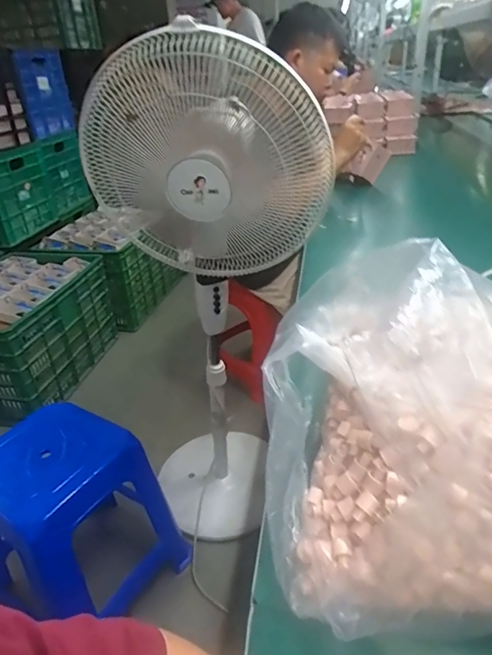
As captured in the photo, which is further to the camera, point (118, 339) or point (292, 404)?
point (118, 339)

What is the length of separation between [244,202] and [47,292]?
0.953 metres

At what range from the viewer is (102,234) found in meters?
2.140

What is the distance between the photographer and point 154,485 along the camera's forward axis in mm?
1017

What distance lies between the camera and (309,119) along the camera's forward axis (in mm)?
633

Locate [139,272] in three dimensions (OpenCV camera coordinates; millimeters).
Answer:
(-512, -262, 2192)

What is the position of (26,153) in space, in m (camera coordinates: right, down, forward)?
(-1.023, -0.810, 2.125)

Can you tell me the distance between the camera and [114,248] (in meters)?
2.013

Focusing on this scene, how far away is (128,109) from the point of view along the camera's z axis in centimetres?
63.8

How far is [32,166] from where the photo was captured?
7.176 feet

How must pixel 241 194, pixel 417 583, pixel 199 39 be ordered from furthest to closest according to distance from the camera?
pixel 241 194 → pixel 199 39 → pixel 417 583

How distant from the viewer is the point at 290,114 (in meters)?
0.624

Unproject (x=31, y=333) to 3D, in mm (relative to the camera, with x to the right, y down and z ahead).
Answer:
(-717, 19, 1526)

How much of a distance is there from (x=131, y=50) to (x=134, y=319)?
5.457 feet

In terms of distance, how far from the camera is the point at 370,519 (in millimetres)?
331

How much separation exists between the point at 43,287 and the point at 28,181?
2.730 ft

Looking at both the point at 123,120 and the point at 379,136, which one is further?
the point at 379,136

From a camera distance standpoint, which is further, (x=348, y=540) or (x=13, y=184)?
(x=13, y=184)

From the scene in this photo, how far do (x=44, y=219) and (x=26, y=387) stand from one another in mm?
1112

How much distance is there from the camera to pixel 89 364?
1.926 meters

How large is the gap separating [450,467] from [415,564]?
69 millimetres

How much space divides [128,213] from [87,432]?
184.2 centimetres

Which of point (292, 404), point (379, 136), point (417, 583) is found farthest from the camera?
point (379, 136)
